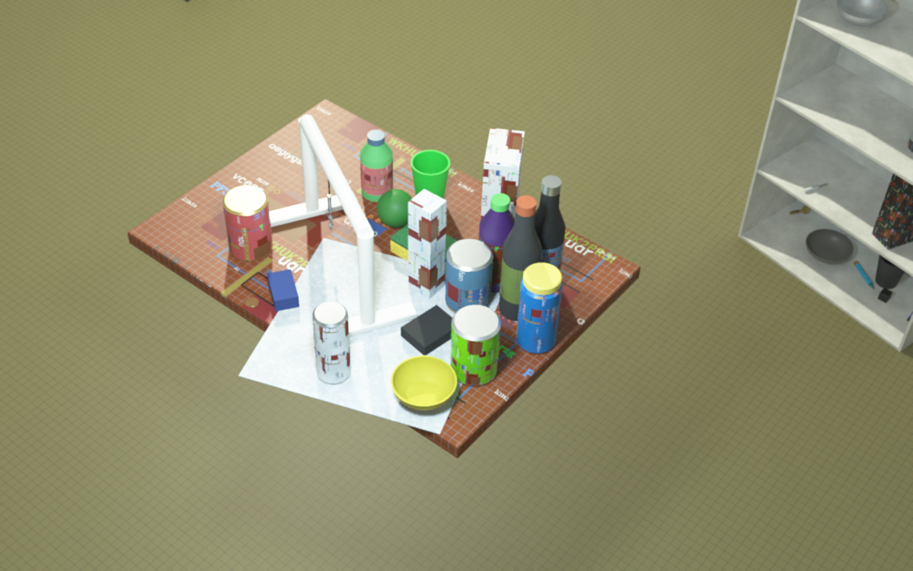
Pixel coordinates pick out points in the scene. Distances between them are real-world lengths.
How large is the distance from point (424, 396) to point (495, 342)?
5.49 inches

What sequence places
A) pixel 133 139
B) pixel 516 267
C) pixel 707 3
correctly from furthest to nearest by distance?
pixel 707 3
pixel 133 139
pixel 516 267

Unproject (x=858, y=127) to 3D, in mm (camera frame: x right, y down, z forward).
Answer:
(978, -384, 3068)

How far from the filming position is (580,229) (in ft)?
11.458

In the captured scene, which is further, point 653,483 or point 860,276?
point 860,276

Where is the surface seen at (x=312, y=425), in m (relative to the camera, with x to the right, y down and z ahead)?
(-0.342, 0.330, 2.983)

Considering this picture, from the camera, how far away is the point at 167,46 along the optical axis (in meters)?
4.056

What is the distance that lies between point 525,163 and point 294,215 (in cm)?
159.1

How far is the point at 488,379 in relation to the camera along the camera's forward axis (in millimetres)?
1943

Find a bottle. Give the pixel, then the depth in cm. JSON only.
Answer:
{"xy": [518, 256], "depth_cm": 194.8}

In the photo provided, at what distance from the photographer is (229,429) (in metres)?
2.967

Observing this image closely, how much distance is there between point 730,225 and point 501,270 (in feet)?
5.493

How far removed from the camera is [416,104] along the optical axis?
387.4 centimetres

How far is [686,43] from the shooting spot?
4.145 meters

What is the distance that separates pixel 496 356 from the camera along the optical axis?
1.921 m

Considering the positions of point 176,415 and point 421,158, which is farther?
point 176,415

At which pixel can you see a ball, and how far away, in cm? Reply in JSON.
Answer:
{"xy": [394, 208], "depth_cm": 215.0}

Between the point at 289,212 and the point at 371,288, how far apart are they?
317 mm

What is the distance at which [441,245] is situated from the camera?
2.022 m
